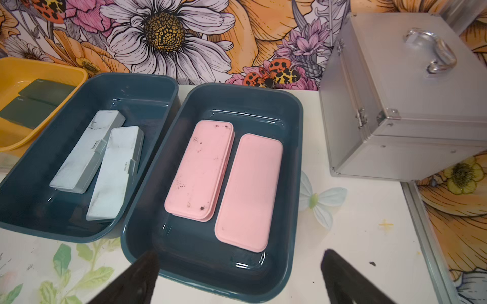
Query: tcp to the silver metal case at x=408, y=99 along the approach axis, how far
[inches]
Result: About 6.7 inches.
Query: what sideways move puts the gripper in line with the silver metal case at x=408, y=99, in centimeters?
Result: Right: 21.9 centimeters.
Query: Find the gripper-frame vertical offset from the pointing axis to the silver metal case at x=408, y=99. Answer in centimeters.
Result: Up: 5.2 centimeters.
